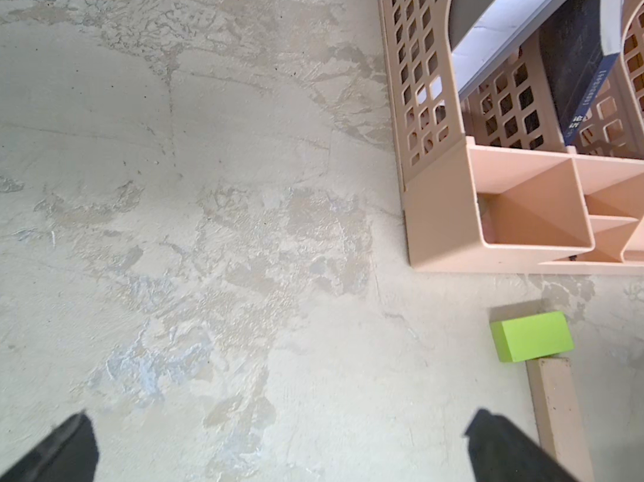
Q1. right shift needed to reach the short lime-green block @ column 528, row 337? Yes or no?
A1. Yes.

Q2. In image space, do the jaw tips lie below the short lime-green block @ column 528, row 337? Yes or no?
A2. Yes.

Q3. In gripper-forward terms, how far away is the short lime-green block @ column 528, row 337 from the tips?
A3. 17.4 cm.

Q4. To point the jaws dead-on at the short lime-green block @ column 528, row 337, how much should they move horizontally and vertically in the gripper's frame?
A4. Right: 18.4 cm / down: 13.5 cm.

